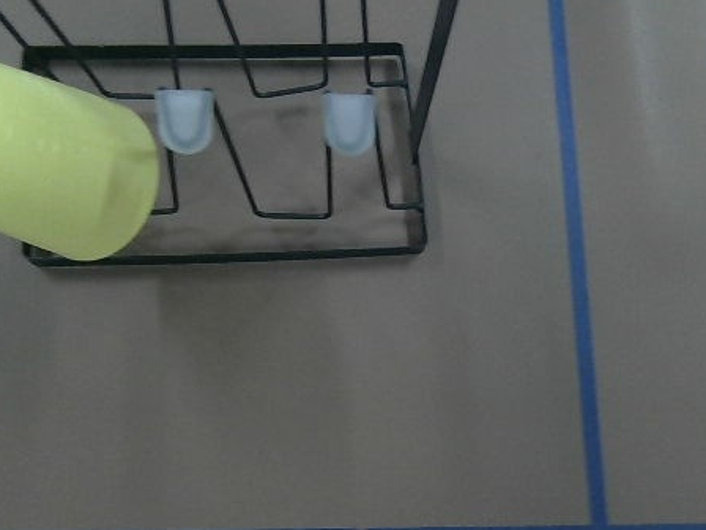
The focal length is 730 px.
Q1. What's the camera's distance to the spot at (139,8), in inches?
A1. Somewhere near 18.4 in.

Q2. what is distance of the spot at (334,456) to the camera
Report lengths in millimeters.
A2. Estimated at 401 mm.

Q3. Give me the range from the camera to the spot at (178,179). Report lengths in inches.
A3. It's about 17.1 in away.

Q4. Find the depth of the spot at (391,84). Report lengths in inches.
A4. The spot at (391,84) sits about 17.8 in away.

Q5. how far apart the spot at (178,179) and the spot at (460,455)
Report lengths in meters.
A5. 0.228 m or so.

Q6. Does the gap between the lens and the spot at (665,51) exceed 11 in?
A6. Yes.

